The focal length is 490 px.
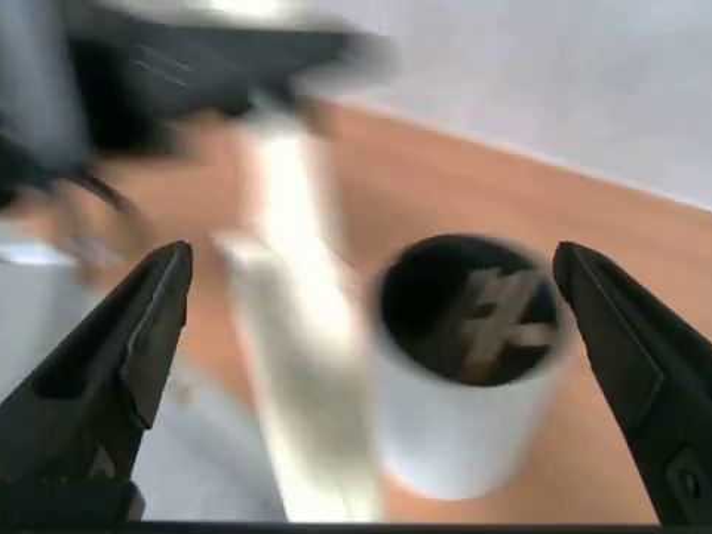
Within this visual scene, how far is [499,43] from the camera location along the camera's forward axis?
71.0cm

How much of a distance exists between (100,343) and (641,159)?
772mm

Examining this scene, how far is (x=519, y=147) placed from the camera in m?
0.798

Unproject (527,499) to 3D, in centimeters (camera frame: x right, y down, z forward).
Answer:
(16.0, 21.8, 45.3)

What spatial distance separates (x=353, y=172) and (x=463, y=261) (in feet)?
1.708

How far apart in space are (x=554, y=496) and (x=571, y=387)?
12.3cm

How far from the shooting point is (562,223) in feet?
2.382

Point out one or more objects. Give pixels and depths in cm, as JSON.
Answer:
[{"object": "holder", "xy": [470, 377], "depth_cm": 33.7}]

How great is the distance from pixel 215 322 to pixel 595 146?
605 mm

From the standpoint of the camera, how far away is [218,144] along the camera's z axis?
1.000m

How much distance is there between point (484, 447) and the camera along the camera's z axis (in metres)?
0.366

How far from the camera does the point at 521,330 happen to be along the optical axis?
1.147ft

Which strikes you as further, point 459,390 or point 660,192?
point 660,192

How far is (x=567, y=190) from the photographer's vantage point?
30.29 inches

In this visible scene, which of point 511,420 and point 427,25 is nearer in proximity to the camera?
point 511,420

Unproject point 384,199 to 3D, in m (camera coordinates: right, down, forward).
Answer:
(0.047, -0.112, 0.810)

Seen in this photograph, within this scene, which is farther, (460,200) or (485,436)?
(460,200)

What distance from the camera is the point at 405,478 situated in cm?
44.5
